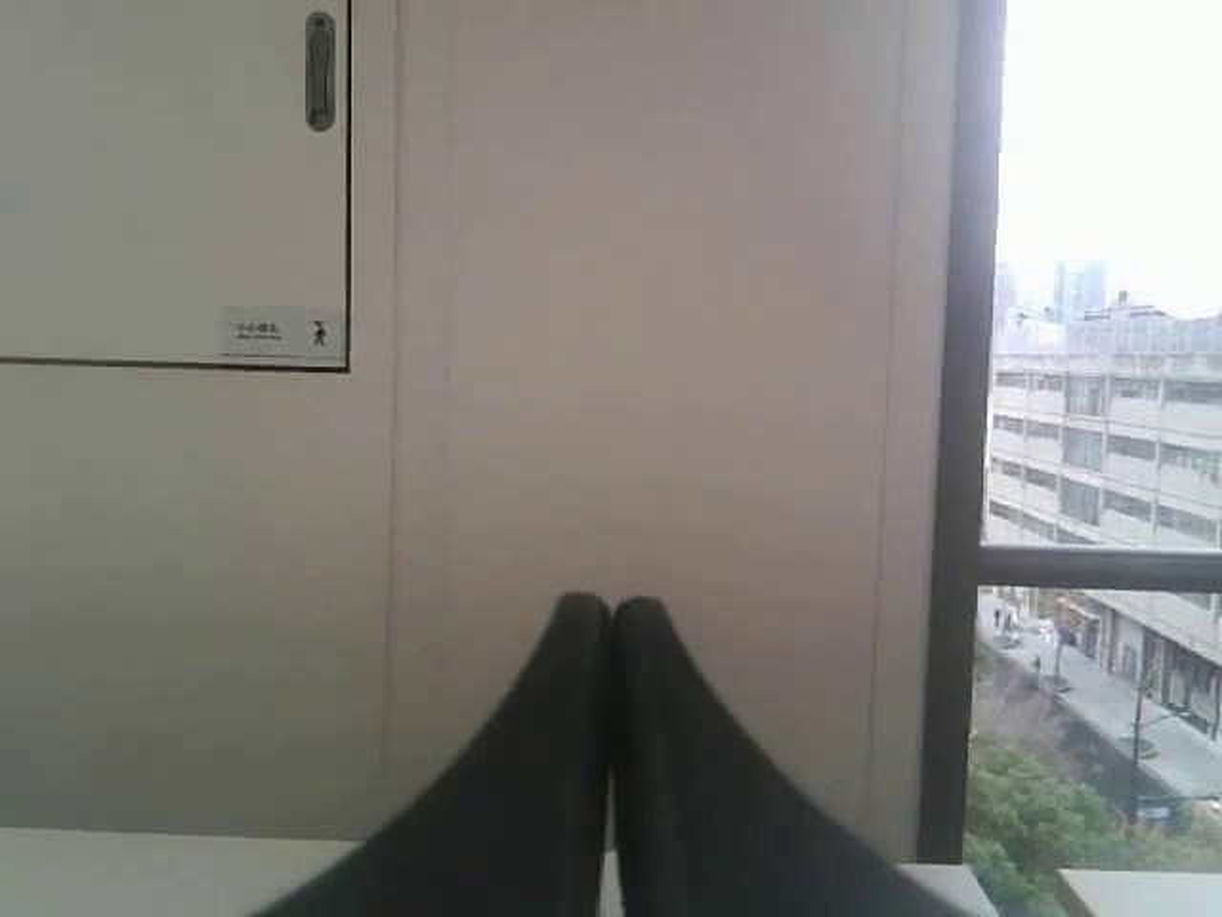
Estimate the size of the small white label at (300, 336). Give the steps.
Actual size ≈ 13.8 cm
Opposite edges: (224, 336), (344, 336)
Size in pixels = 344 - 224 = 120 px
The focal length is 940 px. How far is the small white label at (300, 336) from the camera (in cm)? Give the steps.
Distance = focal length * actual size / size in pixels = 940 * 13.8 / 120 = 108.1 cm
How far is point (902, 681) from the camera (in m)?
1.136
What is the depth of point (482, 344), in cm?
109.7
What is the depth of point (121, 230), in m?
1.091
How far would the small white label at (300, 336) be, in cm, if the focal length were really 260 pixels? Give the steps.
Distance = focal length * actual size / size in pixels = 260 * 13.8 / 120 = 29.9 cm
